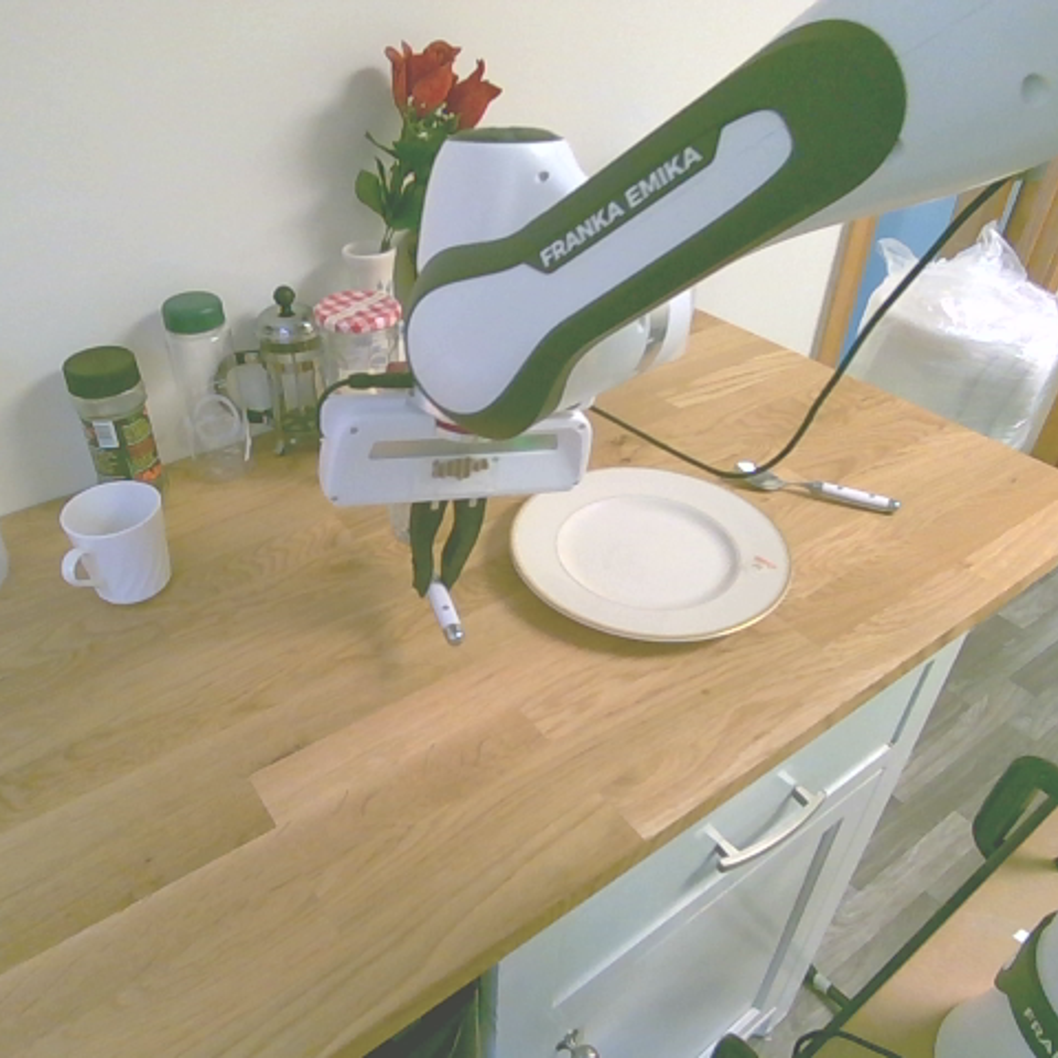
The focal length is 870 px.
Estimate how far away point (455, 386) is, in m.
0.427
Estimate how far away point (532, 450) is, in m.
0.632
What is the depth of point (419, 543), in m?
0.662
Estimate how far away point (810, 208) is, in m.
0.326
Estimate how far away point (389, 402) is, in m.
0.590
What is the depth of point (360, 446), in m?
0.588
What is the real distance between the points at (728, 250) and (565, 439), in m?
0.294
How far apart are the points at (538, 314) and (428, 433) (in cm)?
21.4
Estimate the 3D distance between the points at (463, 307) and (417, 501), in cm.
24.5
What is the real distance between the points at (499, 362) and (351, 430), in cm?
19.2
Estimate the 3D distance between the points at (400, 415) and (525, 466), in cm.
10.9
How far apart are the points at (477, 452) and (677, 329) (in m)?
0.178
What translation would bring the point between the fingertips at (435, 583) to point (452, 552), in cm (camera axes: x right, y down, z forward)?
1.4, -2.6, -2.9
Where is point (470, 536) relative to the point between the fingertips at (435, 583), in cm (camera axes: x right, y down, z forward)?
2.8, -3.8, -3.4
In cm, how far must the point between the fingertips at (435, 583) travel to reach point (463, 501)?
8.9
